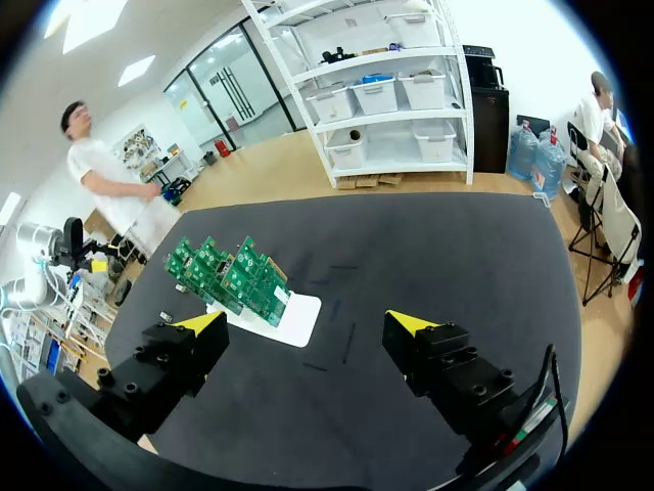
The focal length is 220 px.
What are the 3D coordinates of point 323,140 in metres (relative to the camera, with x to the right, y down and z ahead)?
(0.085, -0.791, 1.631)

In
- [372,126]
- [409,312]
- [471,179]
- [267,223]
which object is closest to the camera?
[409,312]

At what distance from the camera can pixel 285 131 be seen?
3521 millimetres

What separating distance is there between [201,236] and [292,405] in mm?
536

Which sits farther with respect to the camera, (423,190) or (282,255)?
(423,190)

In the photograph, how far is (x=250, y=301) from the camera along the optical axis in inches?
9.28

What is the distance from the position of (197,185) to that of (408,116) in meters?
3.71

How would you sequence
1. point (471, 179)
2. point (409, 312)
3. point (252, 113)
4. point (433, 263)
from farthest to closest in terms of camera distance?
point (252, 113) → point (471, 179) → point (433, 263) → point (409, 312)

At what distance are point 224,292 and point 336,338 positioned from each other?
169 mm

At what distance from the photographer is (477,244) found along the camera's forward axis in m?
0.26

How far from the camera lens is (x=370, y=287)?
0.30 m

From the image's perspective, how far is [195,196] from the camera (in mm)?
3189

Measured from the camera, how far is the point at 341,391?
0.21m

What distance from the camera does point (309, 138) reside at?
2921mm

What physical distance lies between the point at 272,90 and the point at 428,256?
3.68 metres

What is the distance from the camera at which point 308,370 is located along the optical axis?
24.4 cm

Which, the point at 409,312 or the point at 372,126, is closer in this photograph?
the point at 409,312

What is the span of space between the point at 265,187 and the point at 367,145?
1220 millimetres

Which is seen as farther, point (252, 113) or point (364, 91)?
point (252, 113)

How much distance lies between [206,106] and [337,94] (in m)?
3.75

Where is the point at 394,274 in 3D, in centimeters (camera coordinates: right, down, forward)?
(11.9, 5.3, 29.5)

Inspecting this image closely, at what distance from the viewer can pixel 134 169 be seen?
3.11 meters

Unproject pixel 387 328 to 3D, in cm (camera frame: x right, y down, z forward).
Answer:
(3.9, 4.8, 10.2)
